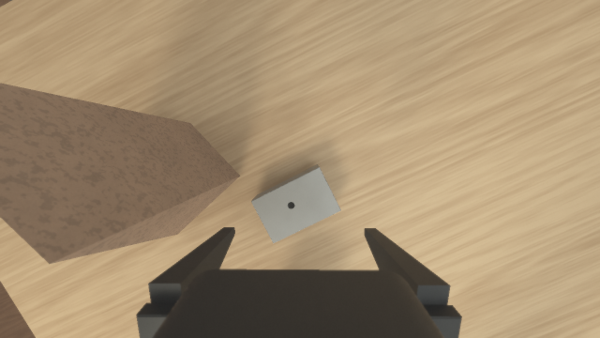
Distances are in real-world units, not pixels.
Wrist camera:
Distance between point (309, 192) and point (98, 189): 14.3 centimetres
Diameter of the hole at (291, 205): 0.6 centimetres
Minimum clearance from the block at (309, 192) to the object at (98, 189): 2.5 centimetres
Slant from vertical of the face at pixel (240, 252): 90 degrees
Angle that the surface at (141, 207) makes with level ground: 90 degrees
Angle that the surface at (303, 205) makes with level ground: 0 degrees
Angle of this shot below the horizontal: 84 degrees
